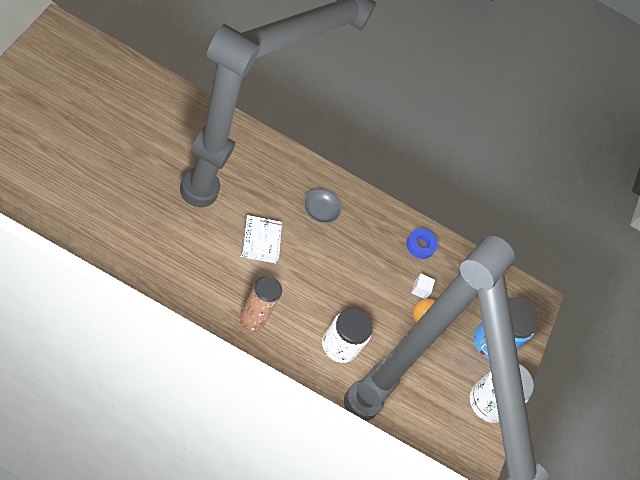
- The box at (261, 239): how wide?
- 0.07 metres
- What gripper opening do I need for the jar at (347, 335)?
- 0.08 metres
- What's the actual width across the can at (260, 303)?
- 0.05 metres
- Is the roll of tape at (426, 239) more than 0.1 metres wide, edge to edge?
- No
- I'm curious how long the jar at (347, 335) is.
- 0.11 metres
